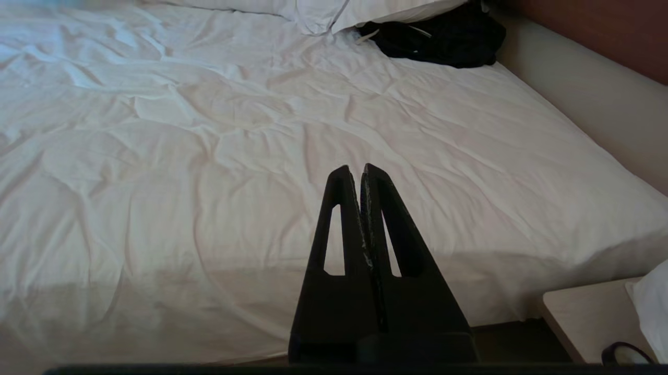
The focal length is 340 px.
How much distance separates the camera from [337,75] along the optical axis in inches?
33.62

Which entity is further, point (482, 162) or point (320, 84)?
point (320, 84)

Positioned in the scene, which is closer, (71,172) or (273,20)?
(71,172)

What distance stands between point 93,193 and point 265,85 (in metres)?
0.423

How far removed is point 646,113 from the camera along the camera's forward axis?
0.751m

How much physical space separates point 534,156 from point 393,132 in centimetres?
28.8

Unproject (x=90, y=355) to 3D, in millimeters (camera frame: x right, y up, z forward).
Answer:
(-334, -230, 454)

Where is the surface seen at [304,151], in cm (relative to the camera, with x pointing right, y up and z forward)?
(-5.4, 6.5, 59.0)

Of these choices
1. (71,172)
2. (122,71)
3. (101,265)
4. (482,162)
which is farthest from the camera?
(122,71)

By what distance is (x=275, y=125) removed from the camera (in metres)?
0.642

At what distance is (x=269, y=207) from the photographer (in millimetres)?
488

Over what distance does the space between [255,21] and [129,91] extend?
552 mm

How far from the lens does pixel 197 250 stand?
17.07 inches

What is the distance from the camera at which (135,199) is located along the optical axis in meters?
0.470

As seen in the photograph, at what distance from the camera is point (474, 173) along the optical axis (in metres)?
0.611

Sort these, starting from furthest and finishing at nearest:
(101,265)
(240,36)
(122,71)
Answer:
(240,36) → (122,71) → (101,265)

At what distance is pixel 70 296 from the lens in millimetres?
402

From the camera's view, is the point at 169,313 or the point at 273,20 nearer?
the point at 169,313

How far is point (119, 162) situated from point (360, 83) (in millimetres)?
551

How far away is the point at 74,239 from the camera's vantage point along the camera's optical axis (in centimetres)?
42.1

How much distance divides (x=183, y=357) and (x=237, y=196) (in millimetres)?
250

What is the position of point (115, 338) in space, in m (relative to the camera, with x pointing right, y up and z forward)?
(-0.294, -0.202, 0.445)

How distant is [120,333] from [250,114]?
42.1 centimetres
